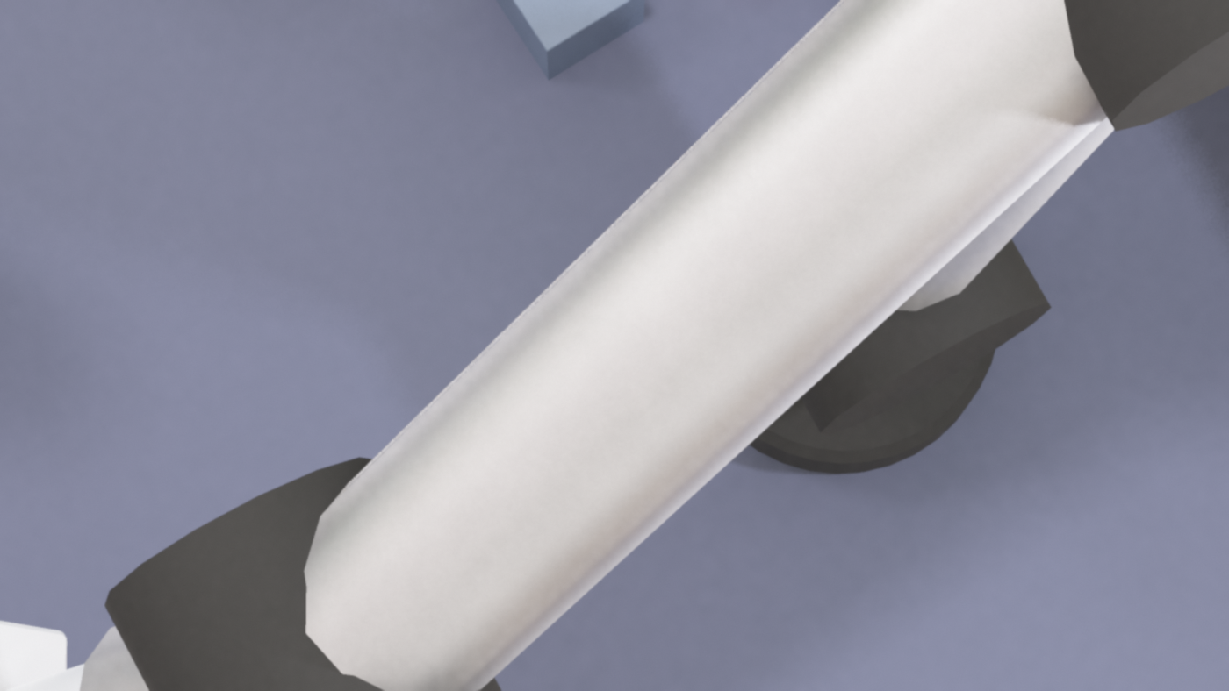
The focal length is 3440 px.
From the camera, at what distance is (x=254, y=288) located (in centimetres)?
128.0

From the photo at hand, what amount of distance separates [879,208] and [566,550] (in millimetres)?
133

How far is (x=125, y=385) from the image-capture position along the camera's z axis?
1273 mm

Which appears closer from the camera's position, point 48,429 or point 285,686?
point 285,686

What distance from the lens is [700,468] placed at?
902 mm

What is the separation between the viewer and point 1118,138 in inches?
50.86

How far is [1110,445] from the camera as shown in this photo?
50.06 inches

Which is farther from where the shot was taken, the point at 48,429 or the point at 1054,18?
the point at 48,429

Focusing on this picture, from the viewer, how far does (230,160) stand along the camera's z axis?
50.73 inches

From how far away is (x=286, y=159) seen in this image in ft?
4.23

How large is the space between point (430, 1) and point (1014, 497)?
0.29 metres

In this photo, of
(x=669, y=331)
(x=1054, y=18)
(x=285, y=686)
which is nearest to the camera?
(x=1054, y=18)

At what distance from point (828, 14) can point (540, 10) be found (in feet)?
1.30

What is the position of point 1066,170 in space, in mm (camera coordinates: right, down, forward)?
(127, -49, 968)

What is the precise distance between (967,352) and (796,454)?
0.12 meters

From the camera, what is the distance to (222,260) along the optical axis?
128.2 cm

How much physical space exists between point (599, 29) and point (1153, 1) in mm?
493

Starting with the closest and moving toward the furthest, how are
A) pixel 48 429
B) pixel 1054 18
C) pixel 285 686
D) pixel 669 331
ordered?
pixel 1054 18
pixel 669 331
pixel 285 686
pixel 48 429

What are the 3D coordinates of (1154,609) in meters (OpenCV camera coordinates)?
(0.198, 0.097, 1.261)

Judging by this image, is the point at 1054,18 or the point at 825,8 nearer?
the point at 1054,18

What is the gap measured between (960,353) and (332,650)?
282 millimetres

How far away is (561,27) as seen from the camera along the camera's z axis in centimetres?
125.4

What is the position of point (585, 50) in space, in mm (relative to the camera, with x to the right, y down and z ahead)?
(-11, -110, 1285)
